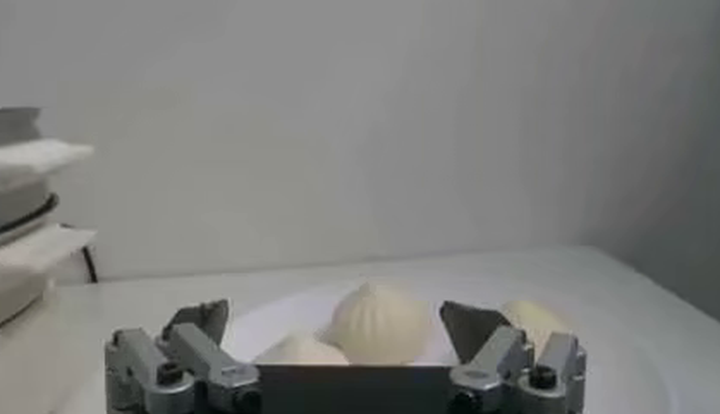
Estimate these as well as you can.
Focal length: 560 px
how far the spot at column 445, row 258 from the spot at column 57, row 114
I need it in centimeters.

47.7 centimeters

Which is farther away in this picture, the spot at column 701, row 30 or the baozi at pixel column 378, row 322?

the spot at column 701, row 30

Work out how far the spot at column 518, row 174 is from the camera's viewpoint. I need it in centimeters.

66.7 centimeters

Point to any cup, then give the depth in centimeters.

I can't spot any cup.

